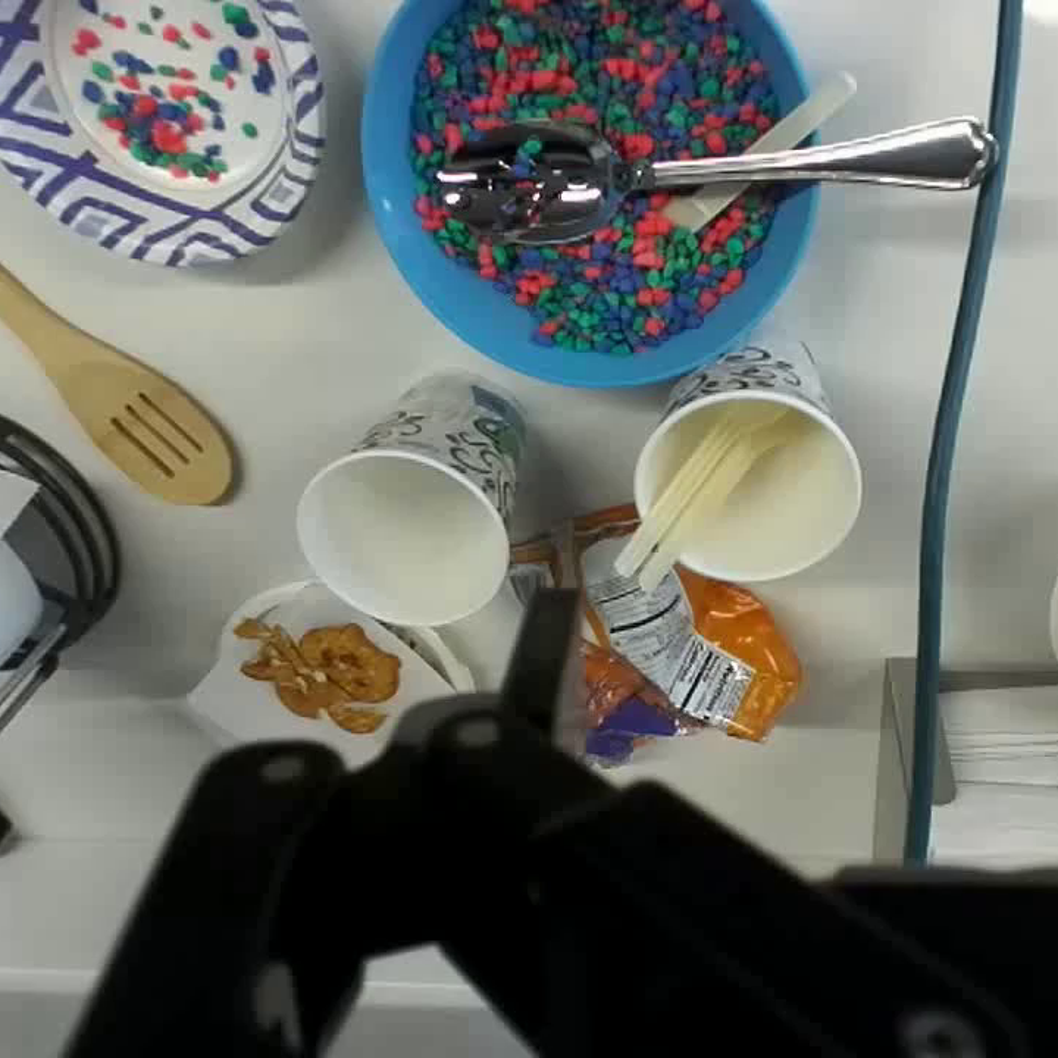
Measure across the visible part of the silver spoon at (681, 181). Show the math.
Physical size ~ 20.7 cm
Edges: (437, 184), (982, 179)
Apparent size = sqrt((982 - 437)**2 + (184 - 179)**2) = 545 px
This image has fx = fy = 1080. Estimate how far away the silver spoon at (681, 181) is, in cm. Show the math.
Depth = focal length * physical size / apparent size = 1080 * 20.7 / 545 = 41.0 cm
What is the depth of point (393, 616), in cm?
47.6
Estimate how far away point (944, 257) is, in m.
0.48
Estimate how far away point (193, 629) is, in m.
0.64
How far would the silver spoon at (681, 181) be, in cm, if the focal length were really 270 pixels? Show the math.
Depth = focal length * physical size / apparent size = 270 * 20.7 / 545 = 10.3 cm
